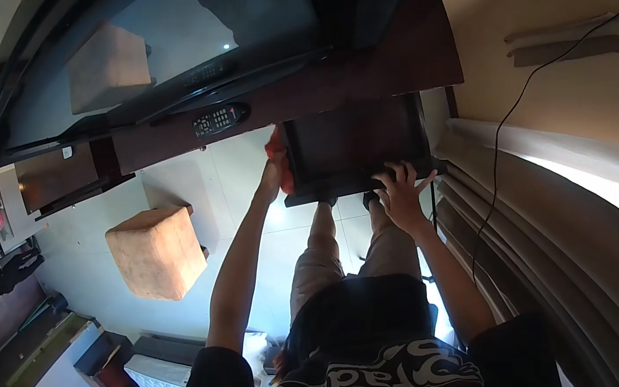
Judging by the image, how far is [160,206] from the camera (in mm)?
1606

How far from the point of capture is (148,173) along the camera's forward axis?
151.1 centimetres

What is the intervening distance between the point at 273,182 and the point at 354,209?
847mm

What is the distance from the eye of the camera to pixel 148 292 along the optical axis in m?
1.21

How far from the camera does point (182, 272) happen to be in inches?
48.99

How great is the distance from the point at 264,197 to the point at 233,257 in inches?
5.73

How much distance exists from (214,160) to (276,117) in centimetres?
90.8

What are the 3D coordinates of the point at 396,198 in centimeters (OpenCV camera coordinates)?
(18.6, 1.1, 55.4)

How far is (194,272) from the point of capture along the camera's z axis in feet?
4.41

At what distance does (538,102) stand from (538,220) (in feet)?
1.10

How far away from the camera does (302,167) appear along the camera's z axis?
0.73m

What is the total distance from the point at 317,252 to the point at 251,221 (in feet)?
1.04

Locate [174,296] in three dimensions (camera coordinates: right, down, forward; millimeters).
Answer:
(-681, 520, 1158)

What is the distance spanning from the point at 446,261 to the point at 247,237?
0.38 m

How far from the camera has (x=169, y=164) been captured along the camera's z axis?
143.3cm

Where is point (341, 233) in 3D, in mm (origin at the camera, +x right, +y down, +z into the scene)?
(169, 211, 1414)

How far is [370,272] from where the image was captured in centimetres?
70.5

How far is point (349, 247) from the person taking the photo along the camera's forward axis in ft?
4.65
